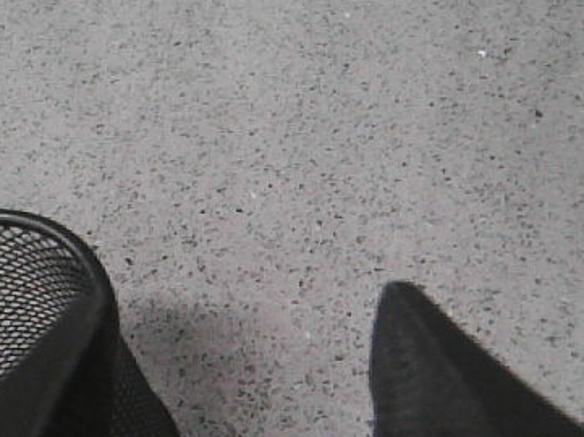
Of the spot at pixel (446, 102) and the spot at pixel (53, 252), the spot at pixel (446, 102) is lower.
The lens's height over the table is 26cm.
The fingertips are 16cm off the table.
